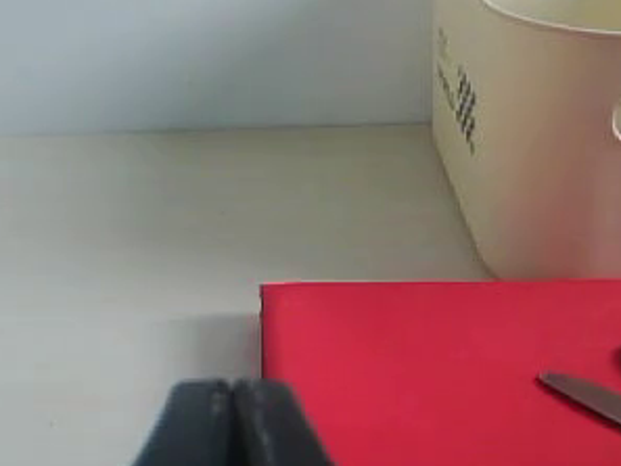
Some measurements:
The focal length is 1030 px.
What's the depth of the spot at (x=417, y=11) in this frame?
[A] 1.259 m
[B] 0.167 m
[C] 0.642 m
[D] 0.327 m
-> C
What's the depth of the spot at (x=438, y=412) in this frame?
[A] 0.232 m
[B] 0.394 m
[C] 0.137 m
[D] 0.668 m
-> B
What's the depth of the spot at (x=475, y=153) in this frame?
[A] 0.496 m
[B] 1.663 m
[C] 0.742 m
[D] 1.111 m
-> A
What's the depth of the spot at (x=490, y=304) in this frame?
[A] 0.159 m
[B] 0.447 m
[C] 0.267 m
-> B
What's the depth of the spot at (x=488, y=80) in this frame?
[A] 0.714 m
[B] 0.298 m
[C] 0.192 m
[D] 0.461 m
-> D
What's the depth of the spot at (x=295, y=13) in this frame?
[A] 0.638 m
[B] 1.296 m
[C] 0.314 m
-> A
